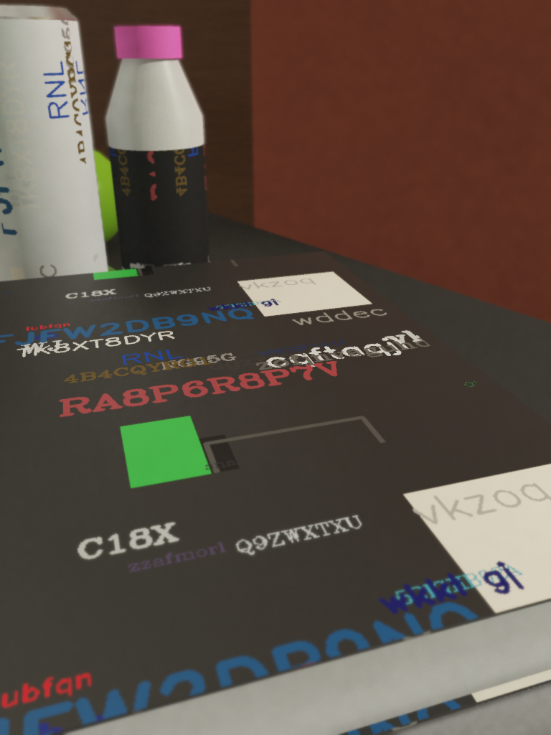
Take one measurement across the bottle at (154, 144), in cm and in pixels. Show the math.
True size ≈ 4.5 cm
Edges: (109, 149), (203, 140)
Size in the image = √((203 − 109)² + (149 − 140)²) = 94 px
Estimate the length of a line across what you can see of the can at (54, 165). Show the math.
True size ≈ 11.2 cm
Edges: (54, 7), (54, 275)
Size in the image = 275 − 7 = 268 px
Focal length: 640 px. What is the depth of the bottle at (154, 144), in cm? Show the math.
Distance = focal length × true size ÷ size in the image = 640 × 4.5 ÷ 94 = 30.6 cm
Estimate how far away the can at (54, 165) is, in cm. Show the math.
Distance = focal length × true size ÷ size in the image = 640 × 11.2 ÷ 268 = 26.7 cm
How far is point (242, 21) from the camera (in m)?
2.968
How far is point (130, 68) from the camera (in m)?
0.294
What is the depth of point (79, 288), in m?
0.278
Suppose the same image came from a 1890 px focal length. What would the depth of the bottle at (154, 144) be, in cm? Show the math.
Distance = focal length × true size ÷ size in the image = 1890 × 4.5 ÷ 94 = 90.5 cm
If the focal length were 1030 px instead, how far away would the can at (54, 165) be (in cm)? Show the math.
Distance = focal length × true size ÷ size in the image = 1030 × 11.2 ÷ 268 = 43.0 cm
